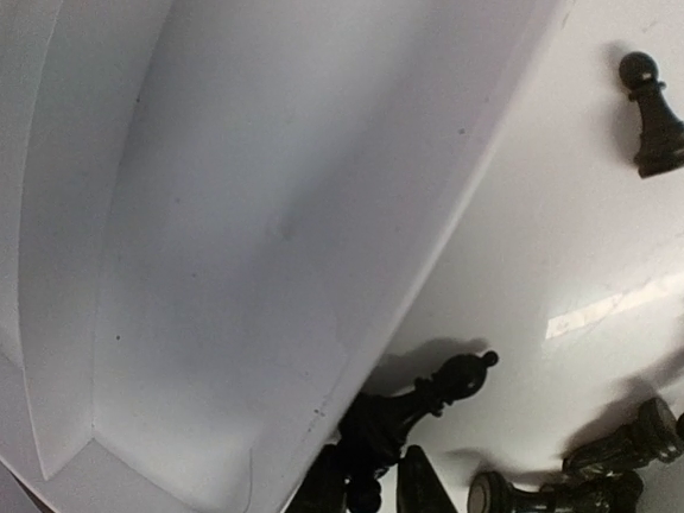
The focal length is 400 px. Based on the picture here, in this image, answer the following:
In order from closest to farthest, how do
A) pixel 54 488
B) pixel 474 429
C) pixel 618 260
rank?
pixel 618 260 → pixel 474 429 → pixel 54 488

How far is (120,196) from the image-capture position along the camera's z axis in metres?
0.098

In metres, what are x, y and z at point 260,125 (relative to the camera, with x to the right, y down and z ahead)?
(-0.018, -0.029, 0.083)

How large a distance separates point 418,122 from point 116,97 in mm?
71

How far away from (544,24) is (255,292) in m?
0.088

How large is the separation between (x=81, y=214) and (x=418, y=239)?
0.085 meters

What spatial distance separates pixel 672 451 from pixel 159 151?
150 millimetres

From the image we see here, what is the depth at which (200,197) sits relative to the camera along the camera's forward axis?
0.092 metres

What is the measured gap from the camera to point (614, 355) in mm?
77

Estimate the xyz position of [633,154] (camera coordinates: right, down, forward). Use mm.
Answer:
(59, -21, 65)

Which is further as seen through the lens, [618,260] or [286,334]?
[286,334]

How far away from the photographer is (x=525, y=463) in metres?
0.091

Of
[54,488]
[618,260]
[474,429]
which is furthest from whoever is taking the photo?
[54,488]

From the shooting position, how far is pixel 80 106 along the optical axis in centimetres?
7.3

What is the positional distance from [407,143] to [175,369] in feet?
0.303

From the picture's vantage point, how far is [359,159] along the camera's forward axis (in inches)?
3.16

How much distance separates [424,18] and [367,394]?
8.6cm

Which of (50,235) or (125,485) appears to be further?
(125,485)

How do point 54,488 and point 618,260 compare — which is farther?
point 54,488

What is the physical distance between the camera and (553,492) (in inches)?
3.45

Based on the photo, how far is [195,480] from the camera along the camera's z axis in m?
0.128

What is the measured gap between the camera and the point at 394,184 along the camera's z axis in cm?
8.0

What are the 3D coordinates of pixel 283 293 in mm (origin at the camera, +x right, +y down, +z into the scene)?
(-14, 9, 94)
